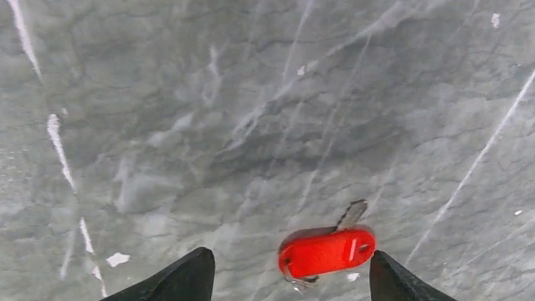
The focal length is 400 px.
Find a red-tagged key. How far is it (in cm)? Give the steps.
Location: (336, 252)
Opposite edges: (279, 262), (375, 244)
Apparent size = √((375 - 279)² + (262 - 244)²) = 98 px
Physical size ≈ 4.8 cm
Depth = focal length × physical size / apparent size = 400 × 4.8 / 98 = 19.6 cm
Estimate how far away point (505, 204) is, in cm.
21.3
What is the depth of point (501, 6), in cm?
15.2
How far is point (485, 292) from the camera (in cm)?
25.1
